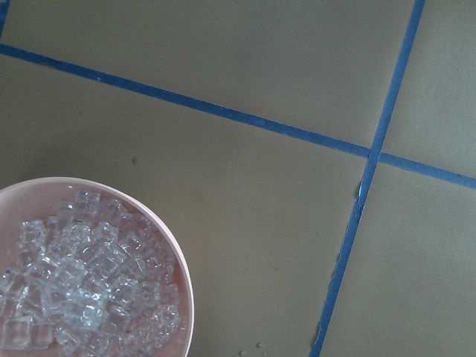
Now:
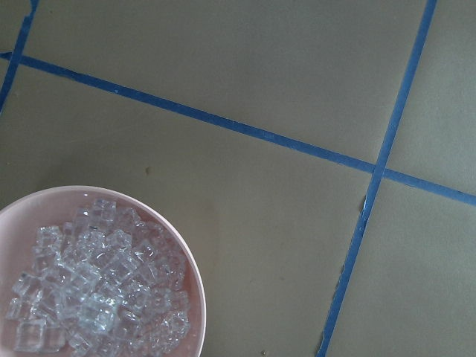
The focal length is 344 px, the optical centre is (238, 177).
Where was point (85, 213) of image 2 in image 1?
[70, 206]
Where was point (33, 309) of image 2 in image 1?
[19, 306]
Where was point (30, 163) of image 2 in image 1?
[12, 156]
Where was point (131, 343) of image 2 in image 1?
[120, 338]
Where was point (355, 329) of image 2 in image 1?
[353, 318]
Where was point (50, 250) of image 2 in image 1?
[35, 245]
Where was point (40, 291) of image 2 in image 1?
[26, 287]
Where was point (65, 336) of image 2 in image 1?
[53, 333]
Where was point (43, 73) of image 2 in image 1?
[22, 62]
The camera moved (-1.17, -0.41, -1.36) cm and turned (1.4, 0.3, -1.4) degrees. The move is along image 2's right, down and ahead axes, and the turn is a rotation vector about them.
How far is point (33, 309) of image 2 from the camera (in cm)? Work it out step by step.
Match in image 1: (19, 306)
Lens distortion: small
Without the rotation = (19, 306) rotated by (-1.4, -0.3, 1.4) degrees = (11, 311)
Parallax in x = 11 - 33 = -22 px
Pixels from centre = 11 - 238 = -227 px
Depth = (focal length · move right - pixels from centre · move ahead) / parallax = (344 · (-1.17) - (-227) · (-1.36)) / (-22) = (-402.48 - 308.72) / (-22) = -711.2 / (-22) = 32.3 cm
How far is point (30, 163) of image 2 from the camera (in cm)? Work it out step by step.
Match in image 1: (12, 156)
Lens distortion: small
Without the rotation = (12, 156) rotated by (-1.4, -0.3, 1.4) degrees = (10, 159)
Parallax in x = 10 - 30 = -20 px
Pixels from centre = 10 - 238 = -228 px
Depth = (focal length · move right - pixels from centre · move ahead) / parallax = (344 · (-1.17) - (-228) · (-1.36)) / (-20) = (-402.48 - 310.08) / (-20) = -712.56 / (-20) = 35.6 cm
